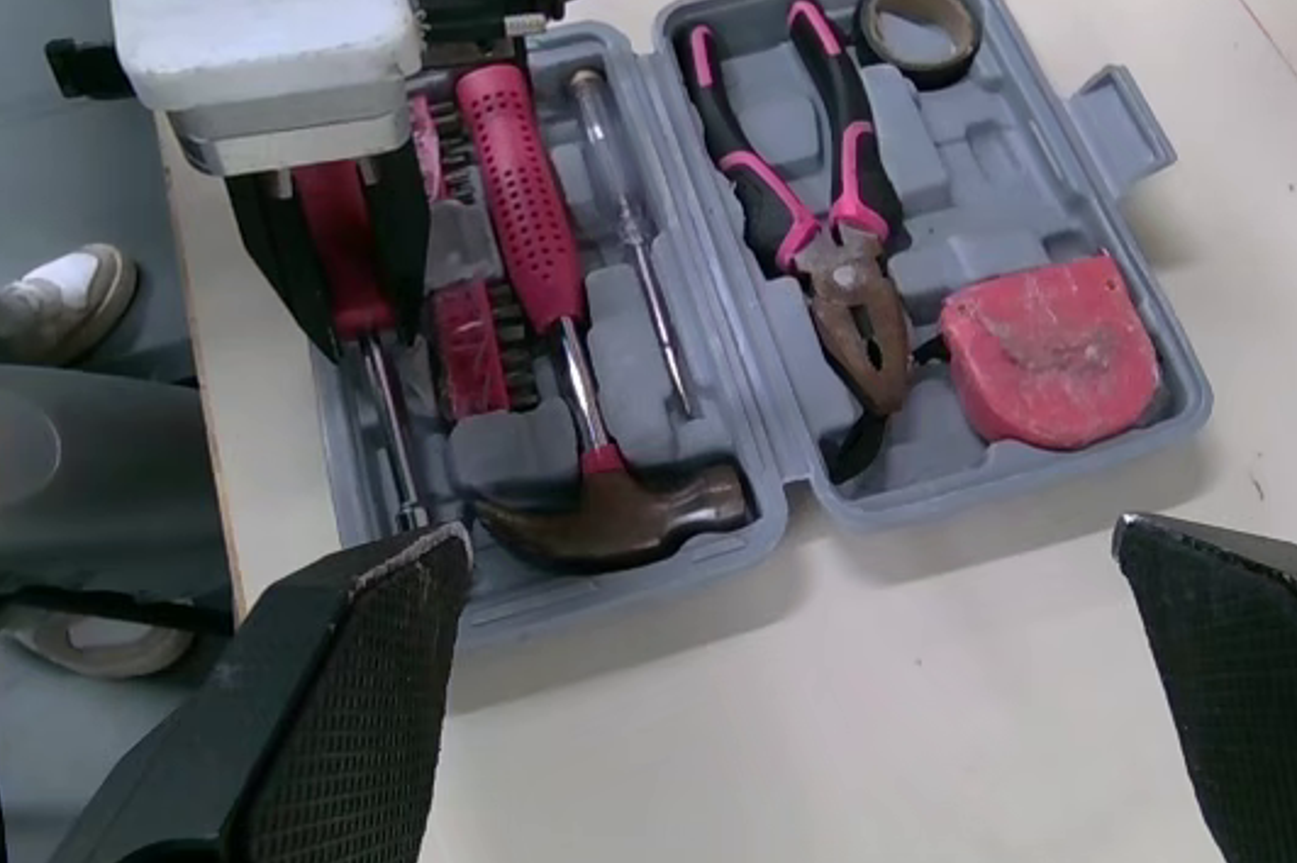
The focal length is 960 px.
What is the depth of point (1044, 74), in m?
0.316
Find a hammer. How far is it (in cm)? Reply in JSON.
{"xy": [627, 522], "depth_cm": 26.4}
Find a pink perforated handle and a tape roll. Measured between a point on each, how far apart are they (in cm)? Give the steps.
Pink perforated handle: pixel (530, 218), depth ≈ 30.2 cm
Tape roll: pixel (915, 28), depth ≈ 33.5 cm
Difference across the image ≈ 15.0 cm
Depth difference = 33.5 - 30.2 = 3.3 cm
Total distance = sqrt(difference across the image^2 + depth difference^2) = sqrt(15.0^2 + 3.3^2) = 15.4 cm
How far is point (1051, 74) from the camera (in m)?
0.343
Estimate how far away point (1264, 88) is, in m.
0.340
